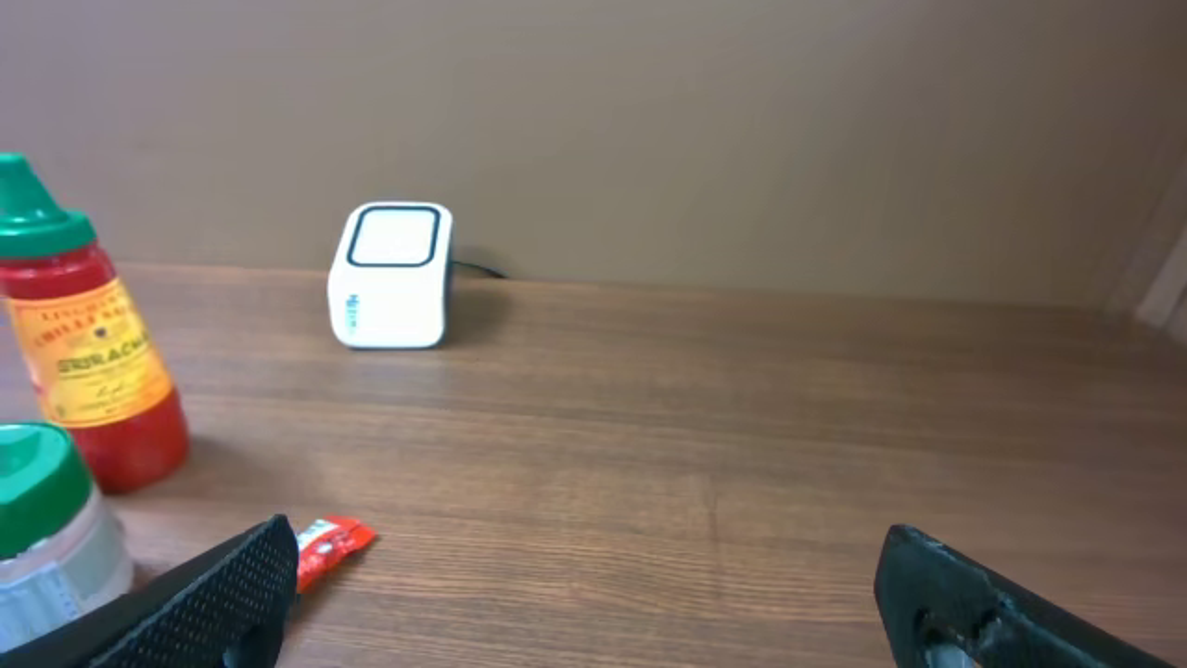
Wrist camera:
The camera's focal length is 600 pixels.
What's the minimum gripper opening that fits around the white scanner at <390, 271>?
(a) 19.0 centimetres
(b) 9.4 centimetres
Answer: b
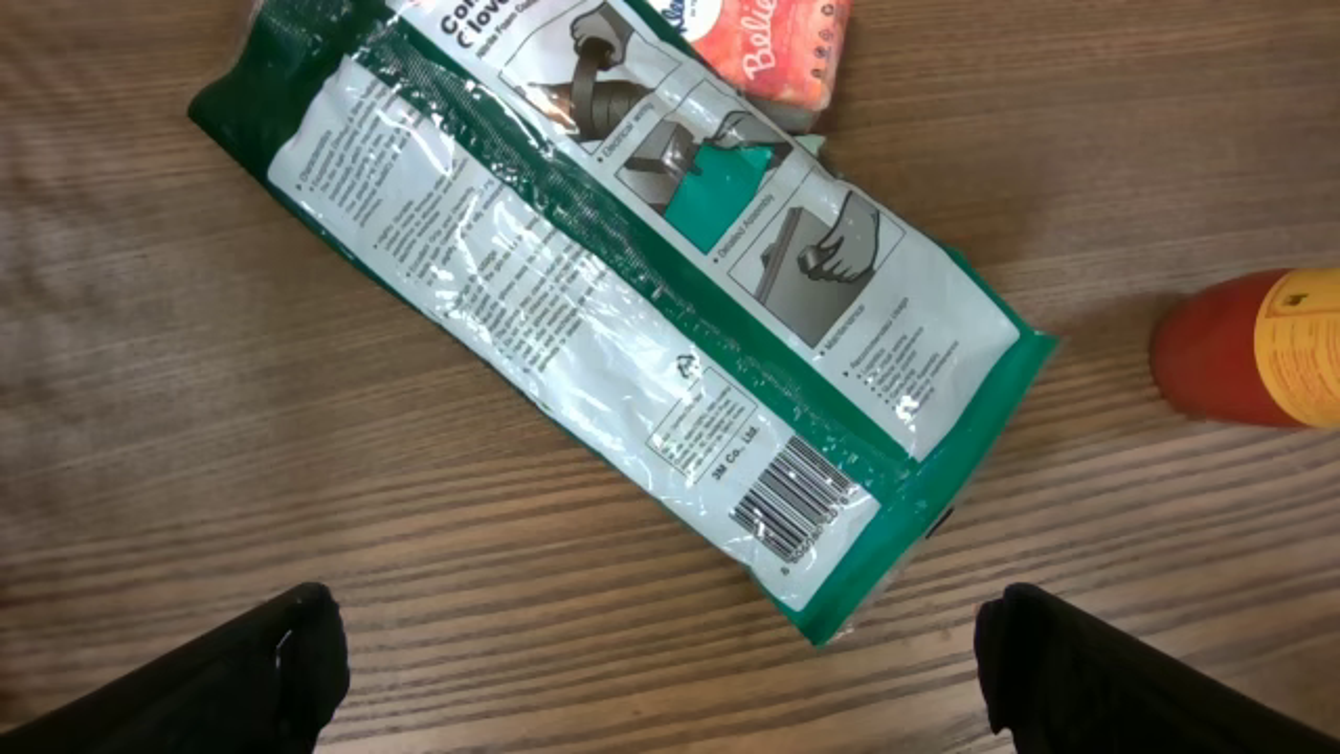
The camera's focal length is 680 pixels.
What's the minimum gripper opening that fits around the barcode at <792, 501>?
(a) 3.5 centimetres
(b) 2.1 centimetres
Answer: a
